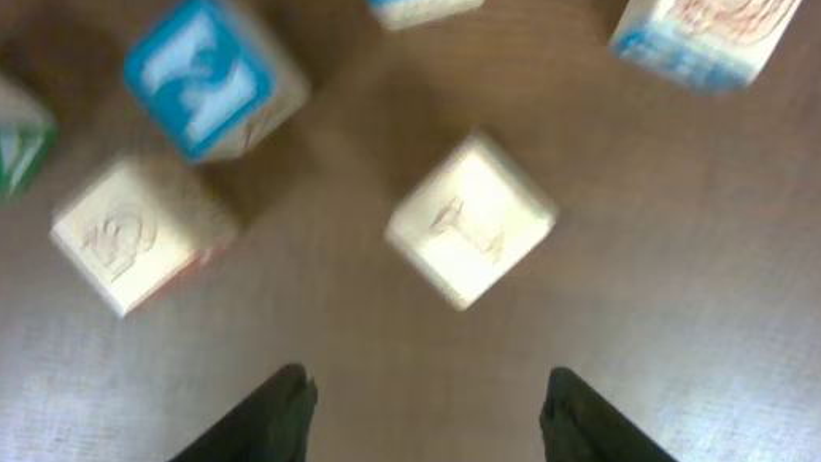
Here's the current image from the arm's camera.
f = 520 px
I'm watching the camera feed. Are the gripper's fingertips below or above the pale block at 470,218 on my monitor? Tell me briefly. In the image, the gripper's fingertips are below the pale block at 470,218.
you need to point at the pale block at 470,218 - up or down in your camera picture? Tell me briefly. Up from the camera's view.
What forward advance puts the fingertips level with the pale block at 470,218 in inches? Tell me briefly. 1.7 inches more.
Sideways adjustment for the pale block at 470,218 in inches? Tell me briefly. About 0.5 inches right.
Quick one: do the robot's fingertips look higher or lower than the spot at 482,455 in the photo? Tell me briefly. The robot's fingertips are higher in the photo.
